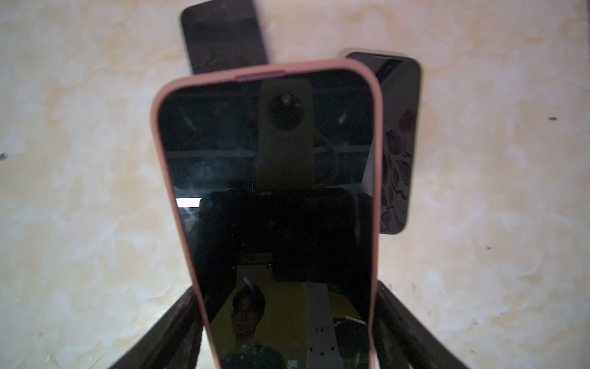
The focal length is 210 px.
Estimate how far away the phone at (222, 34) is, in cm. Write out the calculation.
Actual size ≈ 6.9 cm
Edge pixels: (185, 43), (259, 27)
Size in pixels = sqrt((259 - 185)^2 + (43 - 27)^2) = 76 px
Depth = focal length * actual size / size in pixels = 210 * 6.9 / 76 = 19.1 cm
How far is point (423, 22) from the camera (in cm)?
19.9
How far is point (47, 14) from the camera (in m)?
0.196
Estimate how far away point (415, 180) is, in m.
0.195
